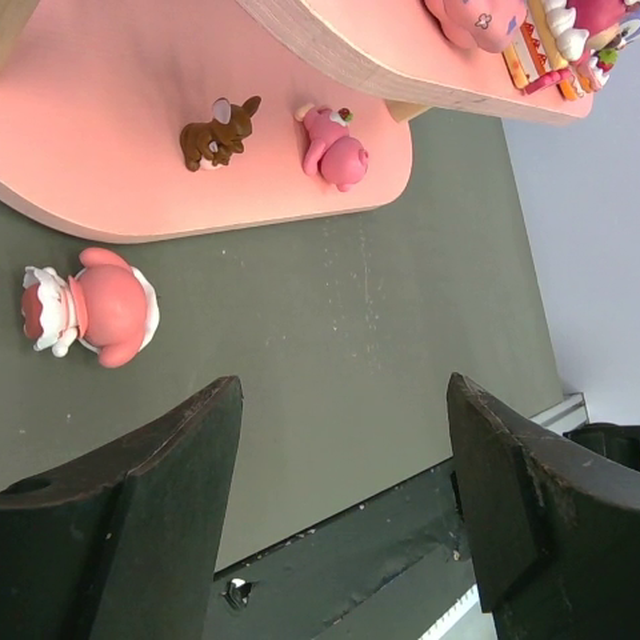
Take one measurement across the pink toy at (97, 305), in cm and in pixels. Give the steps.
Physical size: about 6.3 cm
Endpoints: (24, 291), (158, 318)
Size in the image = sqrt((158 - 24)^2 + (318 - 291)^2) = 137 px
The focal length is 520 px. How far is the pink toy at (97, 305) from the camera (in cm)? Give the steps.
Distance from the camera = focal length * physical size / size in the image = 520 * 6.3 / 137 = 23.9 cm
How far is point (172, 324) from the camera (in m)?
0.307
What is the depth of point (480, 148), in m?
0.700
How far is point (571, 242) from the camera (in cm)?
76.9
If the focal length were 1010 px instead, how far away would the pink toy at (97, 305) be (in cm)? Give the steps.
Distance from the camera = focal length * physical size / size in the image = 1010 * 6.3 / 137 = 46.4 cm
